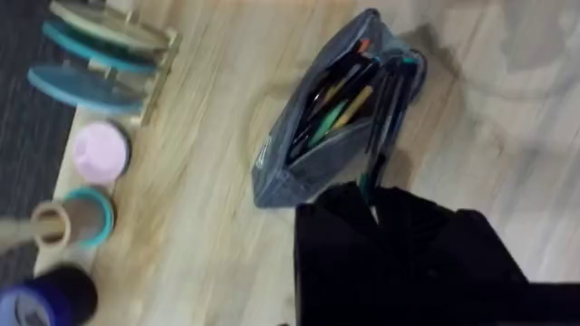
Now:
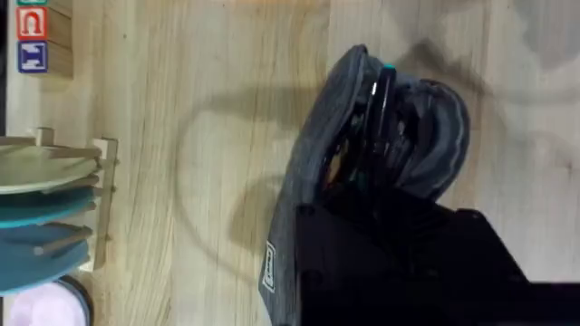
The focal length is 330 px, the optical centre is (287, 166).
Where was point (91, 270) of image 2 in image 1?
[139, 125]
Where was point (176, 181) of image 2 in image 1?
[215, 78]
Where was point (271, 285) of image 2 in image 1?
[261, 164]
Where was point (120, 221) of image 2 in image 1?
[167, 96]
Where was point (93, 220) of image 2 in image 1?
[150, 88]
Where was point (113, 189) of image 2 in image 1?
[169, 71]
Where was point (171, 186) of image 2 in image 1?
[211, 81]
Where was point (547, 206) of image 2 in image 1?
[476, 173]
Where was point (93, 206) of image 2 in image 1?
[153, 77]
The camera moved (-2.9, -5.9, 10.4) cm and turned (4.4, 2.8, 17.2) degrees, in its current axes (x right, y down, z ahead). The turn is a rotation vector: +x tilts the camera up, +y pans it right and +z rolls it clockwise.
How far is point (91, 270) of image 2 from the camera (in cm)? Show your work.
Match in image 1: (139, 125)
Lens distortion: small
Without the rotation = (139, 125) rotated by (-4.4, -2.8, -17.2) degrees = (118, 198)
Disparity in y = 198 - 270 = -72 px
Pixels from centre = 198 - 166 = 32 px
Depth = (focal length * move down - pixels from centre * move ahead) / disparity = (330 * (-5.9) - 32 * 10.4) / (-72) = (-1947 - 332.8) / (-72) = -2279.8 / (-72) = 31.7 cm
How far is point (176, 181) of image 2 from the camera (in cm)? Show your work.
Match in image 1: (215, 78)
Lens distortion: small
Without the rotation = (215, 78) rotated by (-4.4, -2.8, -17.2) degrees = (180, 131)
Disparity in y = 131 - 181 = -50 px
Pixels from centre = 131 - 166 = -35 px
Depth = (focal length * move down - pixels from centre * move ahead) / disparity = (330 * (-5.9) - (-35) * 10.4) / (-50) = (-1947 - (-364)) / (-50) = -1583 / (-50) = 31.7 cm
